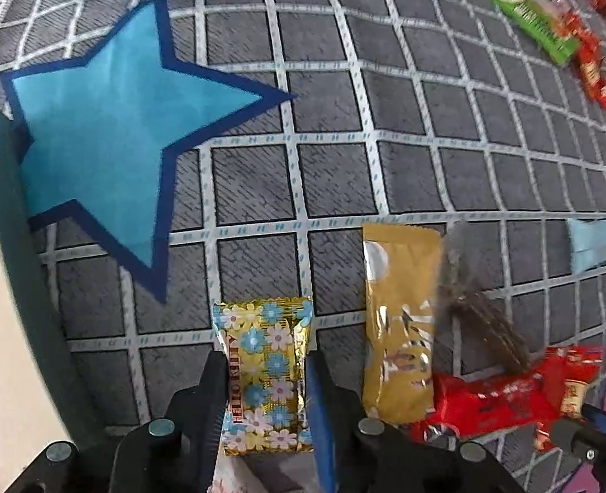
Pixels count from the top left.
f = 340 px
From the lens, the grey checked mat seen at column 384, row 129 is about 17.0cm away.
From the viewpoint of this photo, the gold sachet seen at column 397, row 318 is 15.0cm away.
The gold flower-print candy packet seen at column 265, row 374 has a depth from the camera of 11.3cm.
The blue star seen at column 117, row 134 sits 14.5cm from the camera.
Looking at the point at column 56, row 453 and the red packet seen at column 490, row 403, the one further back is the red packet seen at column 490, row 403.
Seen from the camera, the point at column 539, row 412 lies at a depth of 13.8cm.
